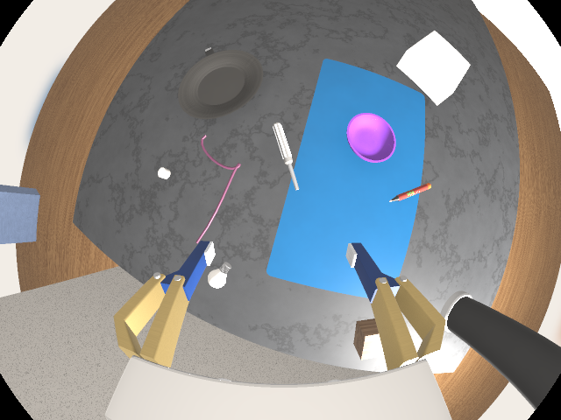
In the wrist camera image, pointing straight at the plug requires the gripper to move up.
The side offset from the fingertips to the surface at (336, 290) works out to 8.7 centimeters to the right.
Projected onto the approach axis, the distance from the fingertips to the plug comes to 28.5 centimeters.
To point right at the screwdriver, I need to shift 0.6 centimeters to the right and 5.6 centimeters up.
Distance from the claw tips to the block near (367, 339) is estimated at 22.9 centimeters.
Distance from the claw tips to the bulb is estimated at 17.3 centimeters.
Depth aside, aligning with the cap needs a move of 19.8 centimeters to the left and 2.8 centimeters up.
